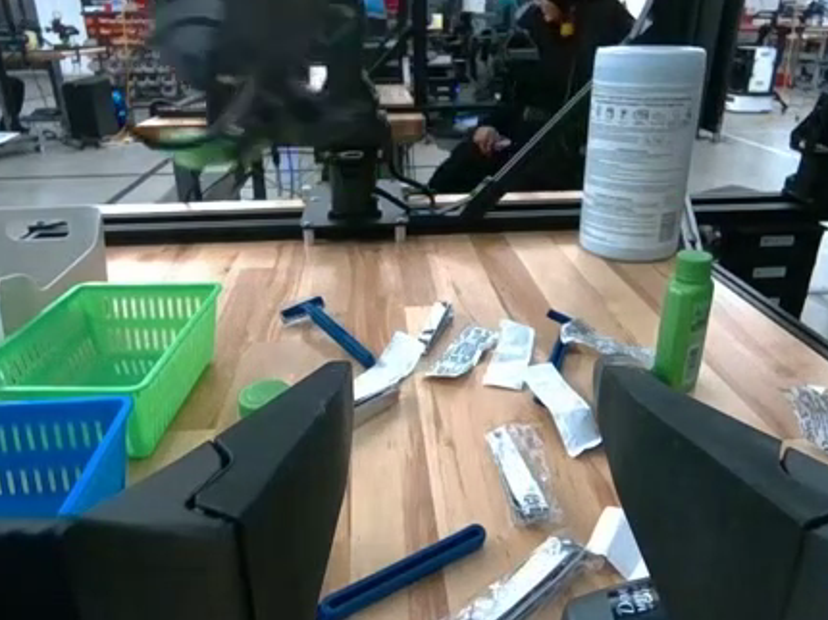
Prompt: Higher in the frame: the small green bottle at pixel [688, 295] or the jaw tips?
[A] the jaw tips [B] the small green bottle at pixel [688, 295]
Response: [B] the small green bottle at pixel [688, 295]

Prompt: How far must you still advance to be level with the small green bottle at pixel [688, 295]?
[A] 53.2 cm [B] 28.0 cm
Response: [B] 28.0 cm

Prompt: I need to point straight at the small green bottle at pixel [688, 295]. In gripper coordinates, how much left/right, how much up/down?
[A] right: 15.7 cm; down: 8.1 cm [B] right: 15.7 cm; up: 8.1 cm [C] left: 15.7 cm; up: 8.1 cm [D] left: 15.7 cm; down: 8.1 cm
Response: [A] right: 15.7 cm; down: 8.1 cm

